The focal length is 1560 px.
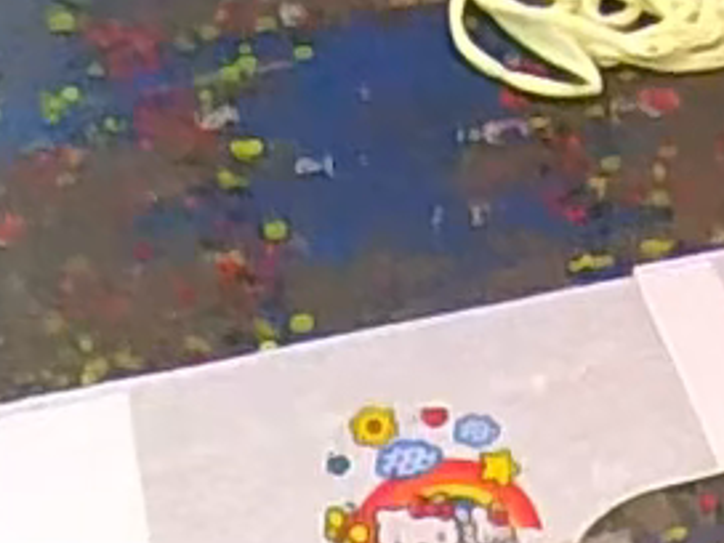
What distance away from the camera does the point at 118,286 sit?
680 millimetres

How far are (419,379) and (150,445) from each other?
10.8 centimetres

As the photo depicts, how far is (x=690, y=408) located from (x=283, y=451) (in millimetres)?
163

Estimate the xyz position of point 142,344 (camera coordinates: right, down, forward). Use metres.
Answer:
(-0.089, 0.031, 0.659)

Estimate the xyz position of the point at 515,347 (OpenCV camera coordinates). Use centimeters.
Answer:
(6.3, 3.1, 64.2)

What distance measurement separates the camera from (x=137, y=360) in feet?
2.145

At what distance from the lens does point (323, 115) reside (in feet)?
2.450

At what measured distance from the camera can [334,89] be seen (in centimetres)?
76.0

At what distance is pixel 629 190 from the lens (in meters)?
0.698

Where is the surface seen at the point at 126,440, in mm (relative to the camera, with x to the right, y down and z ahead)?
(-91, 66, 624)

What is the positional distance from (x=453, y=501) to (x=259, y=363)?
4.06 inches

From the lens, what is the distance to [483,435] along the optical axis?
24.19 inches

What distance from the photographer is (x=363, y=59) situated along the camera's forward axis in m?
0.773

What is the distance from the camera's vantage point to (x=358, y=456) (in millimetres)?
612

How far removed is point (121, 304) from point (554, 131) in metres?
0.213

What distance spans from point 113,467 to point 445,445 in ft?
0.420

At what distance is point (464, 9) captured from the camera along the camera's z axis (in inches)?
30.87

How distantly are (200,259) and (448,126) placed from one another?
0.134m
